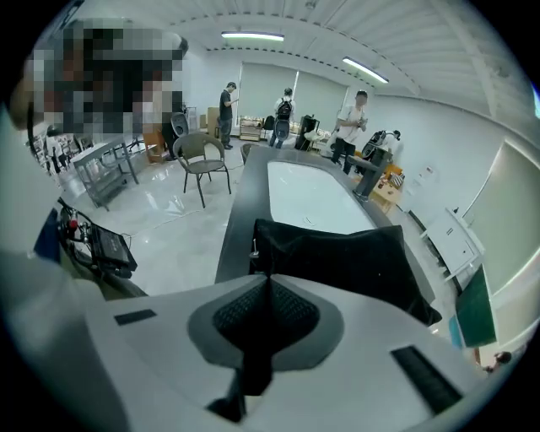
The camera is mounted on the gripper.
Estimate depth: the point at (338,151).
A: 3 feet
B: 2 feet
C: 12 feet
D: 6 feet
D: 6 feet
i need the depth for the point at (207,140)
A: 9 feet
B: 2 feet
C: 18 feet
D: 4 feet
D: 4 feet
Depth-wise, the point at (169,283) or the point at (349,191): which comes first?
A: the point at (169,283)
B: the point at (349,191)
B: the point at (349,191)
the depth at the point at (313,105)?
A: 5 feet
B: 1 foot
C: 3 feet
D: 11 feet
D: 11 feet
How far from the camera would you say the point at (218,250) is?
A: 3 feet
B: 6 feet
A: 3 feet
